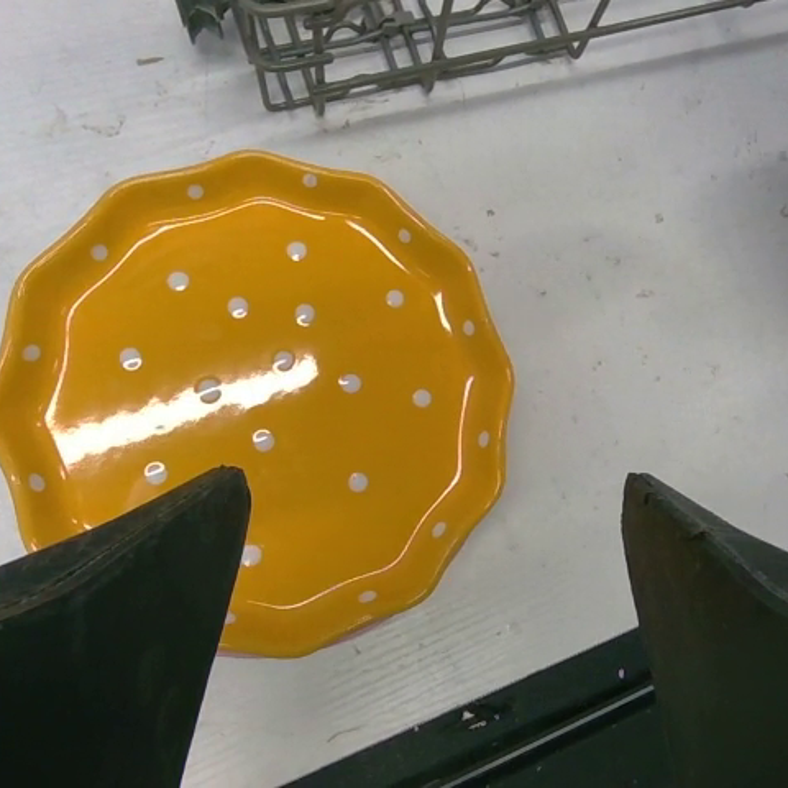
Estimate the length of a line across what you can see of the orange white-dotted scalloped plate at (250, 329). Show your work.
True size ~ 19.5 cm
Edge pixels: (24, 272), (487, 510)
Size in the image = sqrt((487 - 24)**2 + (510 - 272)**2) = 521 px
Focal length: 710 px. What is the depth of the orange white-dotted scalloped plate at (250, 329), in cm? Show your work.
Depth = focal length * true size / size in the image = 710 * 19.5 / 521 = 26.6 cm
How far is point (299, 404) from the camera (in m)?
0.288
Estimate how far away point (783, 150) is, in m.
0.406
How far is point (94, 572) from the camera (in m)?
0.089
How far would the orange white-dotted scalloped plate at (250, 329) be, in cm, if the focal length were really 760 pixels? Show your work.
Depth = focal length * true size / size in the image = 760 * 19.5 / 521 = 28.4 cm
